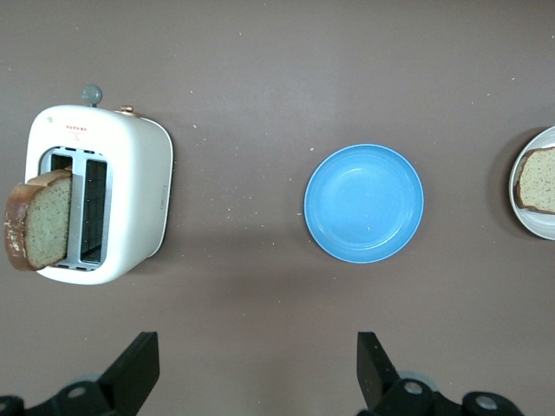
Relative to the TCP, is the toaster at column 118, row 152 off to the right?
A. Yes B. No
B.
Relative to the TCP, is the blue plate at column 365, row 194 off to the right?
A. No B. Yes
B.
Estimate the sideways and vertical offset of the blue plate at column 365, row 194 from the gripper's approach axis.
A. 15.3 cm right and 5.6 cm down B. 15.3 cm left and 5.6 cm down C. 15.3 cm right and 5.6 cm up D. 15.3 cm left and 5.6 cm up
C.
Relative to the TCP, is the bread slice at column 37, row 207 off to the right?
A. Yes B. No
B.
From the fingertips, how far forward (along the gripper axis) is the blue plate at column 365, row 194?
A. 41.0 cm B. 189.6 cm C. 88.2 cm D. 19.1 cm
A.
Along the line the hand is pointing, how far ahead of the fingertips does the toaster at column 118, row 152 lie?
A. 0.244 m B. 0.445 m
A.
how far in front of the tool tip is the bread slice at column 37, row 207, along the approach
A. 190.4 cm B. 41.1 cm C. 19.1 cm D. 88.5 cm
C.
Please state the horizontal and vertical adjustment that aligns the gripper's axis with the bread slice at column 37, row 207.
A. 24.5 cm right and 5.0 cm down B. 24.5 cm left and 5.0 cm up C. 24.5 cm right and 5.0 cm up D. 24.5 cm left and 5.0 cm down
B.
